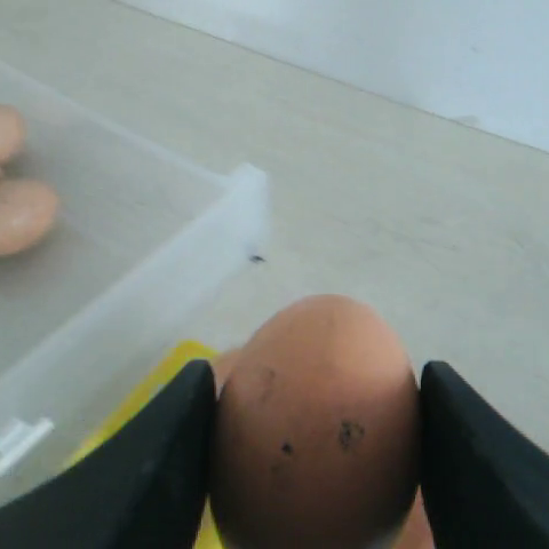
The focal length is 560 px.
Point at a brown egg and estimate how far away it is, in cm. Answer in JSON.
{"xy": [316, 451], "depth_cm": 8.9}
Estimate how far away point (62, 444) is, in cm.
28.9
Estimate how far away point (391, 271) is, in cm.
37.3
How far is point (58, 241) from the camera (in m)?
0.375
